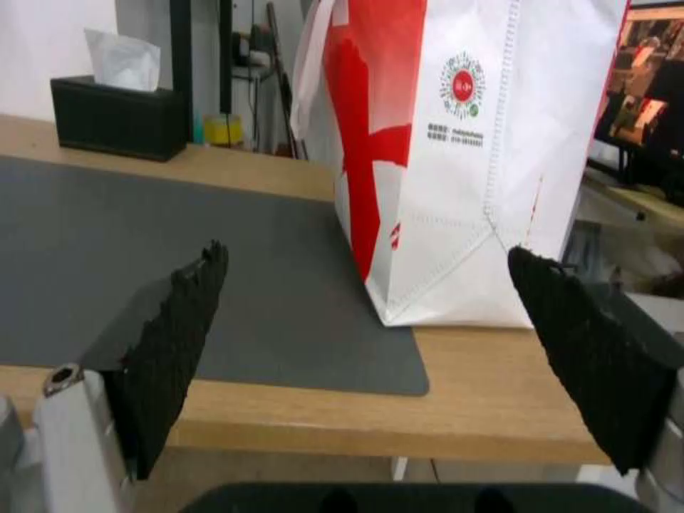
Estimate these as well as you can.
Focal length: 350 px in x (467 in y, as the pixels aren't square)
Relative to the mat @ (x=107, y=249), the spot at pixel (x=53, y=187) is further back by 10.3 cm.
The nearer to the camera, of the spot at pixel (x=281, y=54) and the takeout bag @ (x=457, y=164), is the takeout bag @ (x=457, y=164).
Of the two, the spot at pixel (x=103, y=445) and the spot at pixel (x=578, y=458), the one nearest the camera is the spot at pixel (x=103, y=445).
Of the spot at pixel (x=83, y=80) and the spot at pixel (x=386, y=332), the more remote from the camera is the spot at pixel (x=83, y=80).
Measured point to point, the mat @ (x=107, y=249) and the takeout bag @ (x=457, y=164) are 41.4 cm apart.
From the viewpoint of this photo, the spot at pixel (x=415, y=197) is 33.7 cm away.
